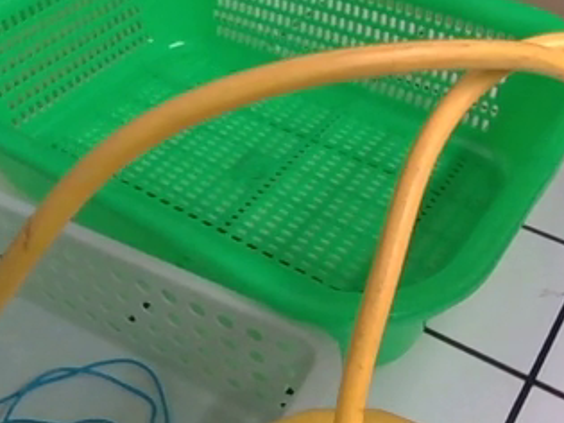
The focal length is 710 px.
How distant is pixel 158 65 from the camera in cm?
56.6

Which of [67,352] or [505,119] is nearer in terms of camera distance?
[67,352]

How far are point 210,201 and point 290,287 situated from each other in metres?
0.19

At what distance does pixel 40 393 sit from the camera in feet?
1.21

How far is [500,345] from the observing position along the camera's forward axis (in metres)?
0.37

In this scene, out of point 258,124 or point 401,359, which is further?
point 258,124

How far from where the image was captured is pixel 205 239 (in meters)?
0.30

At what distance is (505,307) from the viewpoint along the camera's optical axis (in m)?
0.39

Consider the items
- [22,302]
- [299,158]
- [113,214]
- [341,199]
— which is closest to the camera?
[113,214]

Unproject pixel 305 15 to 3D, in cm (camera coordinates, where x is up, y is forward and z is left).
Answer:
(14.4, 51.5, -1.8)

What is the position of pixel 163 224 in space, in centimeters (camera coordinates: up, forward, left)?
(-0.6, 31.0, 5.0)

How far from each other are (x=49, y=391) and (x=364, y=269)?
179 millimetres

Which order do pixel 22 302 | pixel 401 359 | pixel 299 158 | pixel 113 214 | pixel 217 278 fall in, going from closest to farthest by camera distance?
pixel 217 278
pixel 113 214
pixel 401 359
pixel 22 302
pixel 299 158

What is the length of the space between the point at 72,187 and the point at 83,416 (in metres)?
0.31

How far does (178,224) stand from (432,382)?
15.2 cm

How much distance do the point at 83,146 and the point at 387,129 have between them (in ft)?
0.70

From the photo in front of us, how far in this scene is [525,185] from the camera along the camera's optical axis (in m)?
0.32

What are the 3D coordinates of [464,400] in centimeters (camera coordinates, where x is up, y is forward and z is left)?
(-9.4, 34.9, -9.1)

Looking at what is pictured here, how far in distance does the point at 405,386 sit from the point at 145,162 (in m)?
0.24

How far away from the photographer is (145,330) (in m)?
0.36

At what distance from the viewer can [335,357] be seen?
0.28 m

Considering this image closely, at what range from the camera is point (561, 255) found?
408 millimetres

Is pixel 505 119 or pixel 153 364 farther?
pixel 505 119
